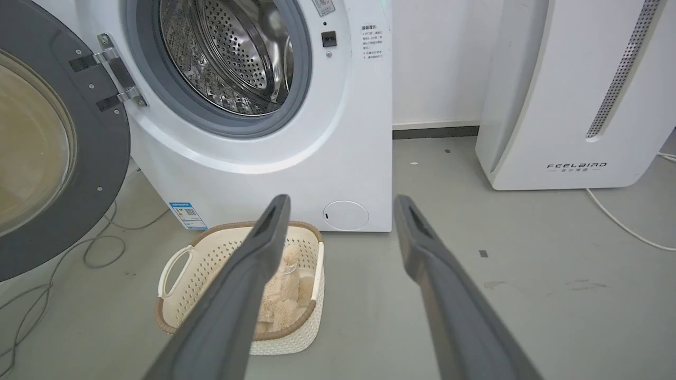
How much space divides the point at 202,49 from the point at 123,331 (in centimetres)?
79.9

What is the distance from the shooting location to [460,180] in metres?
0.834

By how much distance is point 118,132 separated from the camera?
1.637 ft

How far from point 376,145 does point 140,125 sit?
50.9 cm

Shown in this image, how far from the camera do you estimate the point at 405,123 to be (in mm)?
1023

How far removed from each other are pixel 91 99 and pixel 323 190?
0.470 meters

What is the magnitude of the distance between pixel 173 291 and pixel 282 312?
21.6 cm

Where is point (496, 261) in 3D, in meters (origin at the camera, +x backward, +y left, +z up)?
(-0.601, -0.377, -0.177)

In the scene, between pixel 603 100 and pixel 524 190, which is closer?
pixel 603 100

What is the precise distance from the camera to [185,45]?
0.725 meters

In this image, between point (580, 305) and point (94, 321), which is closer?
point (580, 305)

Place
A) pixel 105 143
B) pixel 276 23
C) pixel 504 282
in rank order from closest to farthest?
1. pixel 105 143
2. pixel 504 282
3. pixel 276 23

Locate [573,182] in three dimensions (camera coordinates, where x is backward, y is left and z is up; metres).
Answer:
(-0.696, -0.656, 0.011)

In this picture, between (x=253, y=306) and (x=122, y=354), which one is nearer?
(x=253, y=306)

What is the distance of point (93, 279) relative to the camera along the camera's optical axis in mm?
727

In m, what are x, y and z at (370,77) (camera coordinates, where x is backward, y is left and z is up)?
(-0.427, -0.056, 0.180)

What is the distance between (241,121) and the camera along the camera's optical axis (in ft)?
1.851

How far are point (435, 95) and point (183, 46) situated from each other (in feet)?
2.696

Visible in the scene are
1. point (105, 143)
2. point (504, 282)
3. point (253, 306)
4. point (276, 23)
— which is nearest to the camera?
point (253, 306)

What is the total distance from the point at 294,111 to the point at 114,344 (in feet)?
2.194

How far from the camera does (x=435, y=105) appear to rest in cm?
96.0

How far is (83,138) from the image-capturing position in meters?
0.449

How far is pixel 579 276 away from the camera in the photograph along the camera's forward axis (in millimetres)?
541
